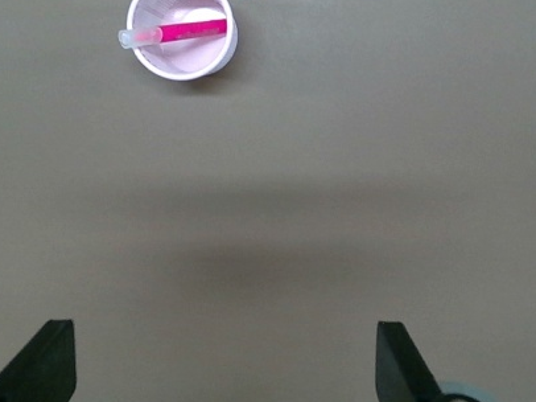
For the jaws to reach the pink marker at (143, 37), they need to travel ninety-three millimetres to the left, one hundred twenty-six millimetres up and two hundred ninety-five millimetres forward.
